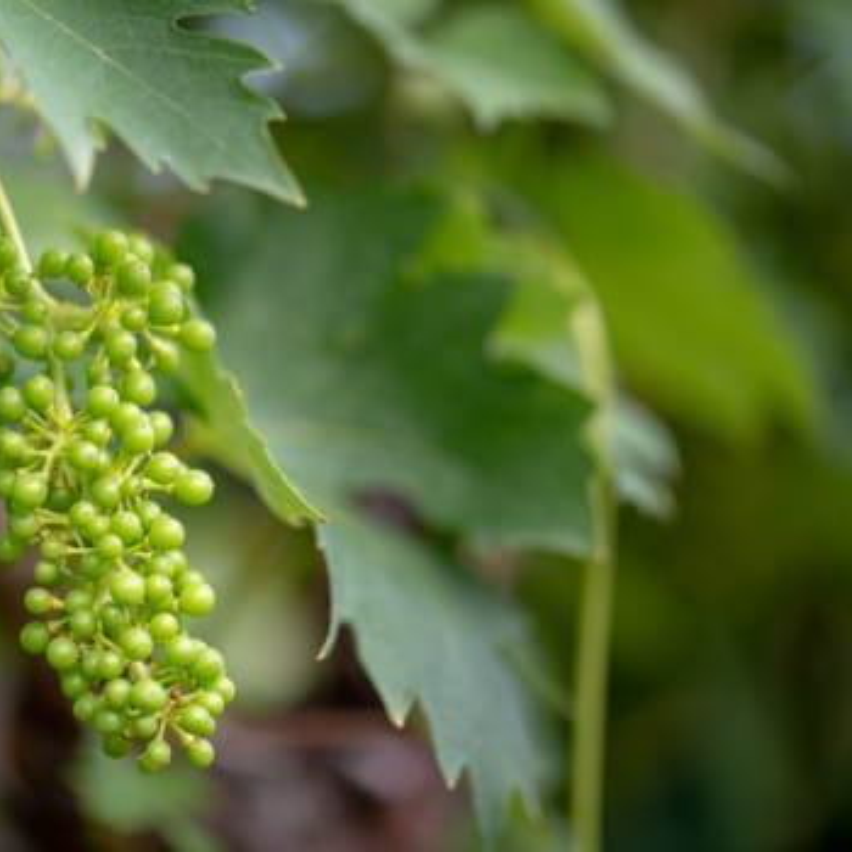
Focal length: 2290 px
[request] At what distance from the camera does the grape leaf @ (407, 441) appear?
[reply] Approx. 45.1 cm.
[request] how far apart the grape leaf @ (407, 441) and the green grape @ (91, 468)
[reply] Approx. 14.2 cm.
